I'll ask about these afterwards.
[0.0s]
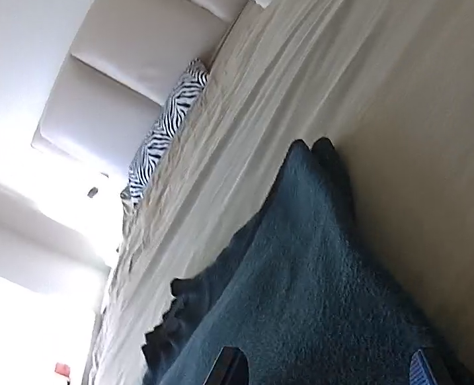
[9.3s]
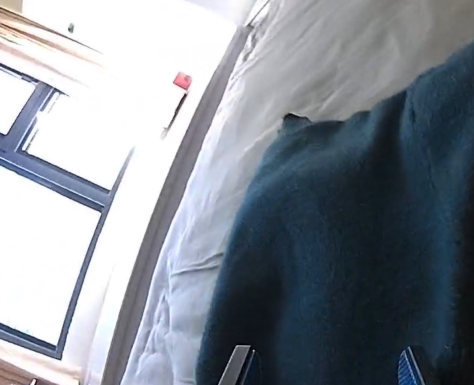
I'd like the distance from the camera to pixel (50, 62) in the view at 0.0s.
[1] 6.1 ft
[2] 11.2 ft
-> 1
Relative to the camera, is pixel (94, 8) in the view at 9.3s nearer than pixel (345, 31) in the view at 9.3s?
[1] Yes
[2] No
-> 2
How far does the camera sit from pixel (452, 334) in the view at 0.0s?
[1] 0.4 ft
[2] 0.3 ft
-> 1
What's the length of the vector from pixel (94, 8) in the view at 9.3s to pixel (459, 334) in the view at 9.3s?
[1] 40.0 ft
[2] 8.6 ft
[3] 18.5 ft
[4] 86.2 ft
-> 2
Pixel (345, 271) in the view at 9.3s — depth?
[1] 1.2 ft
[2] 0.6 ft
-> 2
